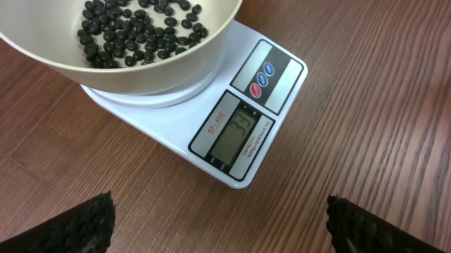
Prompt: What planar move lines the claw up with the bowl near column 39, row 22, no forward motion?
A) 5.4 inches right / 2.7 inches up
B) 5.4 inches left / 2.7 inches up
C) 5.4 inches right / 2.7 inches down
D) 5.4 inches left / 2.7 inches down
Response: B) 5.4 inches left / 2.7 inches up

Prompt: Left or right of the claw is the scale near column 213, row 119?
A) right
B) left
Response: B) left

Prompt: if the hand moves 7 inches straight ahead, does it still fall short of the bowl
A) No
B) Yes
Response: A) No

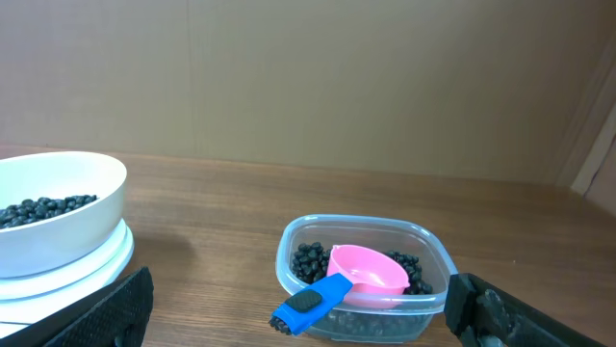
Prompt: Left or right of the claw is the bowl near column 41, row 245?
A) right
B) left
Response: B) left

Prompt: if the hand moves 3 inches straight ahead, does it still fall short of the pink scoop
A) No
B) Yes
Response: B) Yes

